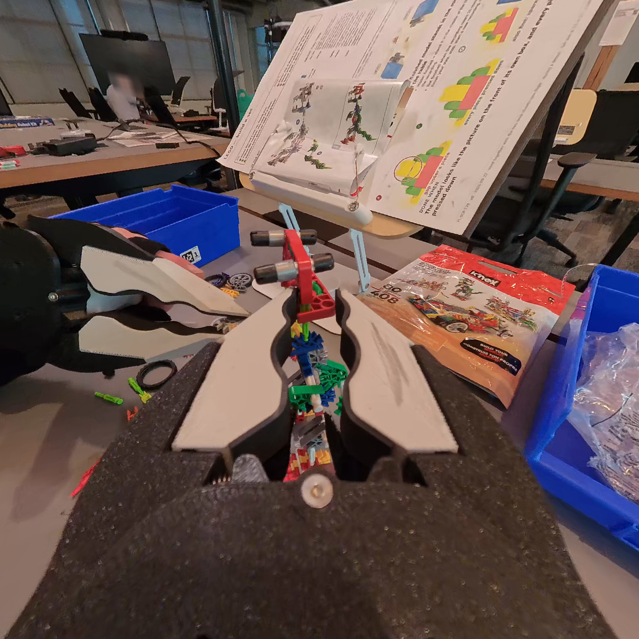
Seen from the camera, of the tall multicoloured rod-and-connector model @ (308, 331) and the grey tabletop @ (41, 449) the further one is the grey tabletop.
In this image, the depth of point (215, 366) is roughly 0.085 m.
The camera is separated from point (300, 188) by 0.337 m.
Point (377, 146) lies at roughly 0.315 m from the camera.
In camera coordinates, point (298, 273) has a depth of 0.129 m.
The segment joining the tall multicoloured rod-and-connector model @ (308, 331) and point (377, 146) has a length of 0.270 m.
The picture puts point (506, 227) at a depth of 1.192 m.
